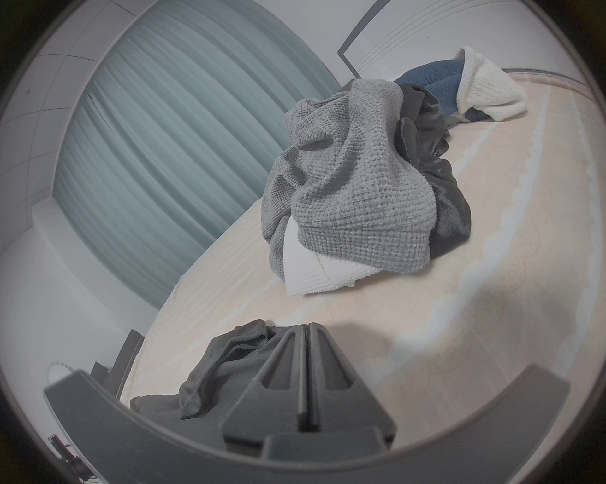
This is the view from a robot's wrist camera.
nearer the camera, point (x=177, y=220) or point (x=320, y=145): point (x=320, y=145)
depth to point (x=268, y=329) (meters): 0.133
farther of point (x=185, y=343) and point (x=424, y=261): point (x=185, y=343)
nearer to lens (point (x=400, y=245) / point (x=201, y=237)): point (x=400, y=245)
point (x=185, y=343) distance from point (x=268, y=329) (meters): 0.272
